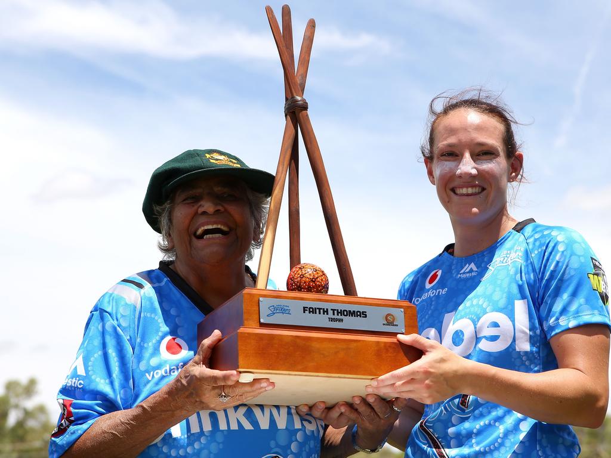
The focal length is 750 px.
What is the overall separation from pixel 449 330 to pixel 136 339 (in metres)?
1.54

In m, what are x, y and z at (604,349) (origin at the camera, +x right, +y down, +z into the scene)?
(1.32, 0.53, 3.30)

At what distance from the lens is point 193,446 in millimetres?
3480

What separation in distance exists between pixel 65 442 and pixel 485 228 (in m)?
2.33

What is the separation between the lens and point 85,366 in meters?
3.49

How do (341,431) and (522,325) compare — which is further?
(341,431)

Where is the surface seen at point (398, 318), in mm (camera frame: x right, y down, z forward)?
(413, 395, 3303)

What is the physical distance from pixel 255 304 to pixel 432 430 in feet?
4.05

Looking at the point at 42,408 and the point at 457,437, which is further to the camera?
the point at 42,408

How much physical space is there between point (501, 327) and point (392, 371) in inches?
26.8

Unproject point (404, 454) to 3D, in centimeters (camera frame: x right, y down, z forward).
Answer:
(51, 116, 385)

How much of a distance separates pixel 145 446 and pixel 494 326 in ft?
5.64

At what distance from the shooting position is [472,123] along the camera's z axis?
386 cm

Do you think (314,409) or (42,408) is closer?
(314,409)

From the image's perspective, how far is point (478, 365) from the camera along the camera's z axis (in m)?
3.12

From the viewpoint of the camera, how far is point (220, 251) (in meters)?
3.86

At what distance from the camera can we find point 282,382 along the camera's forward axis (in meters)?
3.13

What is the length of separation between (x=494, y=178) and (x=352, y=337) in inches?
48.8

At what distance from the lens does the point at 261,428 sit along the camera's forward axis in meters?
3.61

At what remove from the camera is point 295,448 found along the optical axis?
12.1 feet

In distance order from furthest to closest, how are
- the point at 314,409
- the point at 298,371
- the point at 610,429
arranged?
the point at 610,429, the point at 314,409, the point at 298,371

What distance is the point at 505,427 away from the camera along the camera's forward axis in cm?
341

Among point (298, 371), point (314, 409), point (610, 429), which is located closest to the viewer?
point (298, 371)
